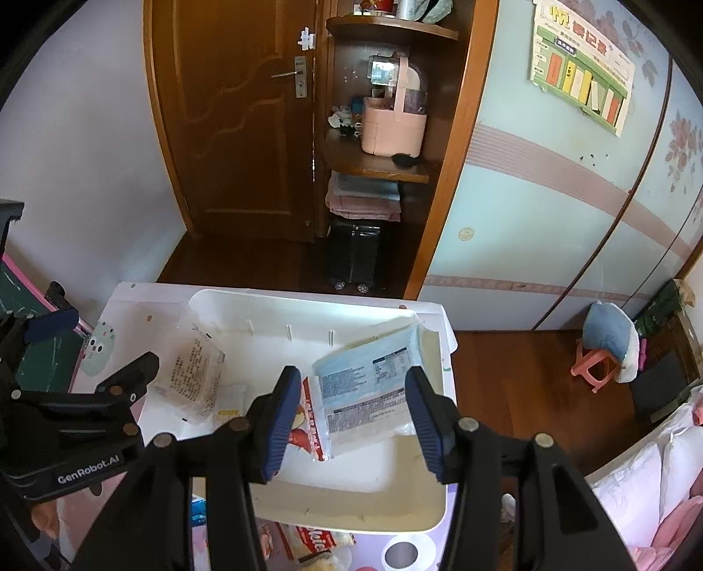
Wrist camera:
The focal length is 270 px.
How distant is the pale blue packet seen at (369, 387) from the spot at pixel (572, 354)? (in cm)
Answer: about 155.2 cm
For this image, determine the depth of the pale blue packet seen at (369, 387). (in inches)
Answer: about 11.3 in
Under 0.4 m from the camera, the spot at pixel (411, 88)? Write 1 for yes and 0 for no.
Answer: 0
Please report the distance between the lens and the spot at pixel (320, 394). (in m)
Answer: about 0.281 m
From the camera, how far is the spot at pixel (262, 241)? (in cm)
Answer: about 147.5 cm
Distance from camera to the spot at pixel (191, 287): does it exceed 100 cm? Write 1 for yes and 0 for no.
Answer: 0
